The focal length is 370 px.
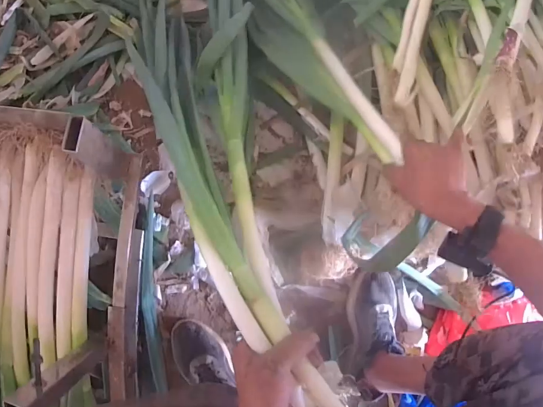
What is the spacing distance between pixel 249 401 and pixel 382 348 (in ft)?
1.302

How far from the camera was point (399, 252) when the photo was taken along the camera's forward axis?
17.99 inches

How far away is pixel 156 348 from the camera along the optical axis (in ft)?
2.193

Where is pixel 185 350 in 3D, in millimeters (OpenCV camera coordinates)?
(-166, 279, 646)

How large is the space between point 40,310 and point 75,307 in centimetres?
5.9

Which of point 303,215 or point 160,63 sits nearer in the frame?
point 160,63

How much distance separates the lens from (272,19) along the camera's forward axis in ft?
2.102

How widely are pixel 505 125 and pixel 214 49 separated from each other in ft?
1.503

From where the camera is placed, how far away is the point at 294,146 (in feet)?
2.405

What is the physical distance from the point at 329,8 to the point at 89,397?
2.635 feet

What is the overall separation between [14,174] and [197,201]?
31.5cm

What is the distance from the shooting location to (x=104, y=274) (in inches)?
25.97

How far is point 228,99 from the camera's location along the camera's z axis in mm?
528

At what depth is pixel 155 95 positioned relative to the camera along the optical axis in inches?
19.78

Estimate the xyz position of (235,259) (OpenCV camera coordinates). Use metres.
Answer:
(-0.039, 0.060, 0.392)

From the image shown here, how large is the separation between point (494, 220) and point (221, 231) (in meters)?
0.293

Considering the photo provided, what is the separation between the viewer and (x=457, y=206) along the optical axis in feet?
1.173

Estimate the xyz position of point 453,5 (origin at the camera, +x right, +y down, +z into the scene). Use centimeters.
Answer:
(30.2, -33.0, 49.6)

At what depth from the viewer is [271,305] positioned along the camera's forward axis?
0.373 meters
